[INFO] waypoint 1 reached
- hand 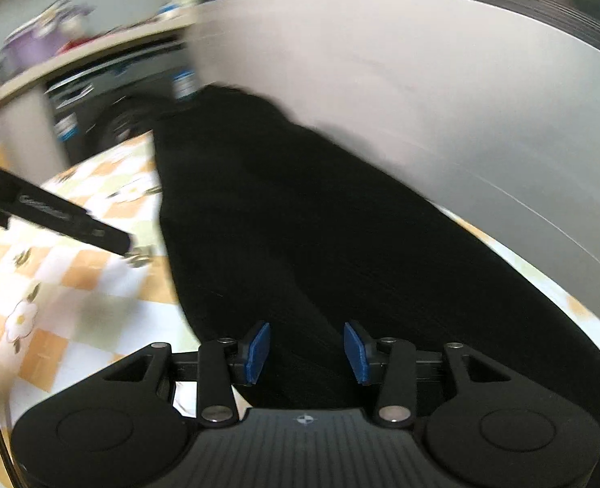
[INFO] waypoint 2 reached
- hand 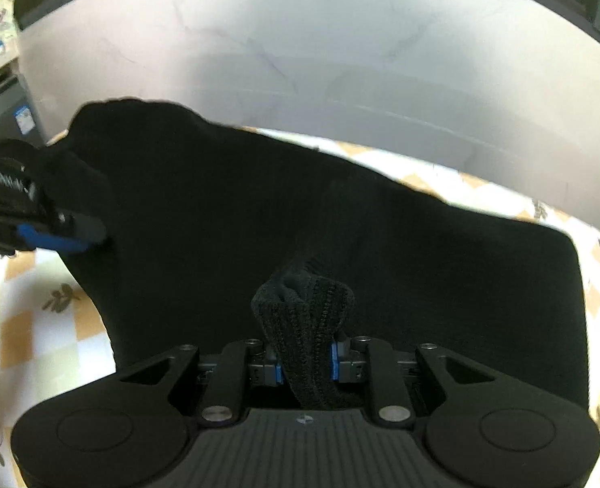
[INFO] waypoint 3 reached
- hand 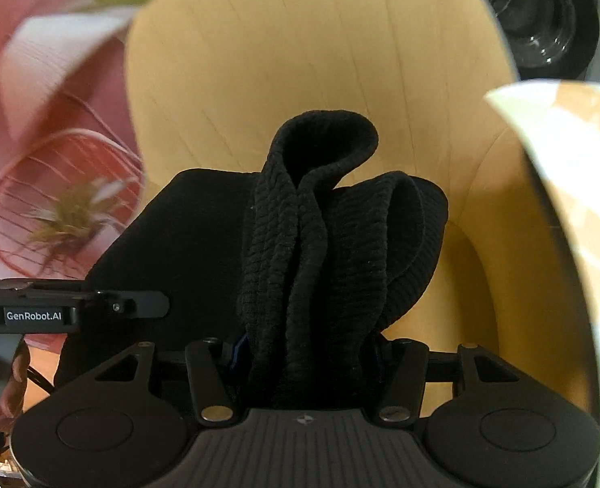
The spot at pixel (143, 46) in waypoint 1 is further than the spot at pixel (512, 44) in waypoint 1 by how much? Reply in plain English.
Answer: From the camera, the spot at pixel (143, 46) in waypoint 1 is more distant than the spot at pixel (512, 44) in waypoint 1 by 0.551 m.
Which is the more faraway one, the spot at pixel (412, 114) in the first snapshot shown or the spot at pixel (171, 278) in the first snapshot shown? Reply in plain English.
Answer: Of the spot at pixel (412, 114) in the first snapshot shown and the spot at pixel (171, 278) in the first snapshot shown, the camera is farther from the spot at pixel (412, 114) in the first snapshot shown.
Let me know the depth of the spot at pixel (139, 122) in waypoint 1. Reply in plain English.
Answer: The distance from the camera to the spot at pixel (139, 122) in waypoint 1 comes out to 0.989 m.
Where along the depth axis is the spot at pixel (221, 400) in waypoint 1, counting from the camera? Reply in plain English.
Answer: By my estimate, the spot at pixel (221, 400) in waypoint 1 is 0.062 m from the camera.
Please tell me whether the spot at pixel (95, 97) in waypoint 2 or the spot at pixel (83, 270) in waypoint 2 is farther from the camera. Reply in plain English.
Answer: Measured from the camera, the farther of the spot at pixel (95, 97) in waypoint 2 and the spot at pixel (83, 270) in waypoint 2 is the spot at pixel (95, 97) in waypoint 2.
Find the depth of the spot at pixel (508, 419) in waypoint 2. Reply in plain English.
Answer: Looking through the camera, the spot at pixel (508, 419) in waypoint 2 is about 0.046 m away.
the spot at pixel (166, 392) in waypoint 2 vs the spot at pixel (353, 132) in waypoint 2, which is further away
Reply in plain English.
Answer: Comparing the spot at pixel (166, 392) in waypoint 2 with the spot at pixel (353, 132) in waypoint 2, the object at greater depth is the spot at pixel (353, 132) in waypoint 2.
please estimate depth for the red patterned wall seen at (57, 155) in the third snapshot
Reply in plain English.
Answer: The red patterned wall seen at (57, 155) in the third snapshot appears at a camera distance of 0.343 m.
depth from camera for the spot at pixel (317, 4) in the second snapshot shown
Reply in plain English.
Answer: The distance from the camera to the spot at pixel (317, 4) in the second snapshot shown is 0.372 m.
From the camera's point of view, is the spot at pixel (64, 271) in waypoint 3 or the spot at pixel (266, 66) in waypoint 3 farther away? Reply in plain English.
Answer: Of the spot at pixel (266, 66) in waypoint 3 and the spot at pixel (64, 271) in waypoint 3, the one sitting further away is the spot at pixel (64, 271) in waypoint 3.
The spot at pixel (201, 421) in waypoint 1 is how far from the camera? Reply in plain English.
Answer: The spot at pixel (201, 421) in waypoint 1 sits 0.053 m from the camera.
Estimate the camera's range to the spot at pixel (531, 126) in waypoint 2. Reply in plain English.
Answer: The z-distance from the camera to the spot at pixel (531, 126) in waypoint 2 is 0.393 m.
